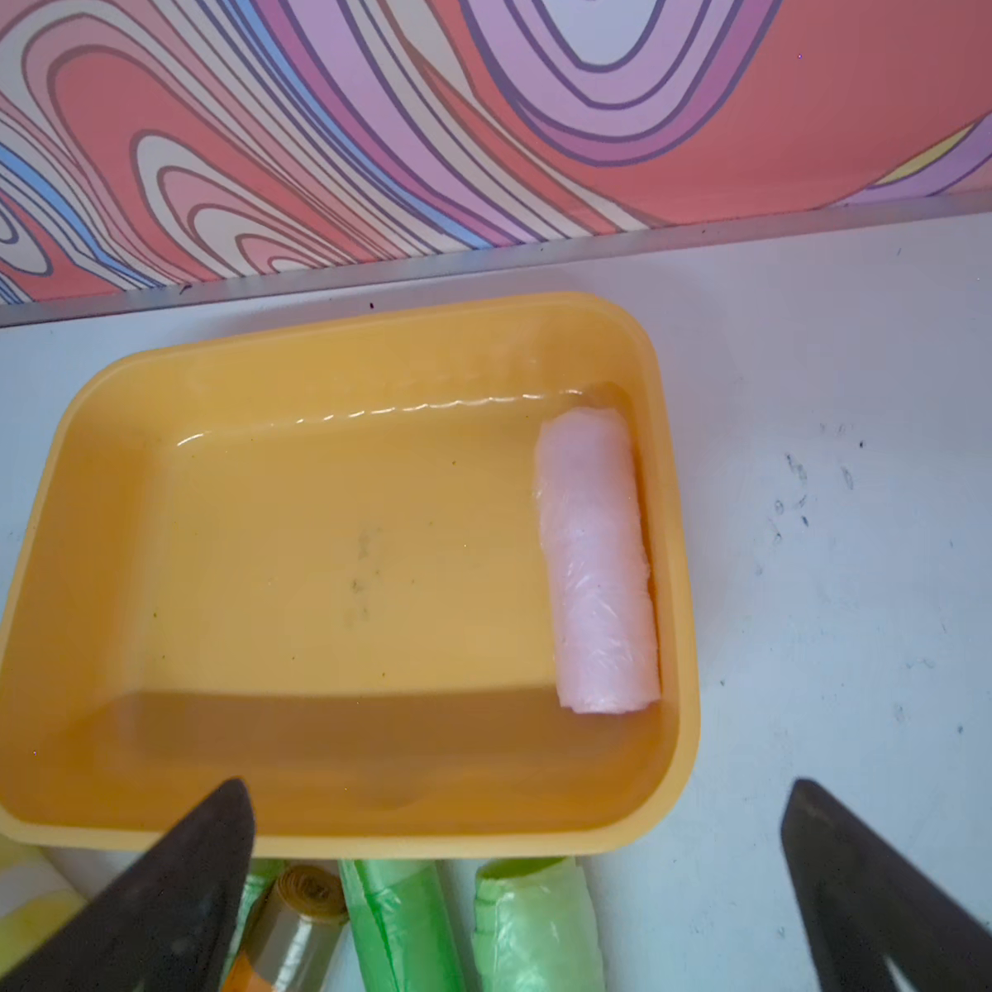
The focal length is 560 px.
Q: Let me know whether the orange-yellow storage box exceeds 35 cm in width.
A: no
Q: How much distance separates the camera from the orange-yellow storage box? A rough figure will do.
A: Estimated at 31 cm.
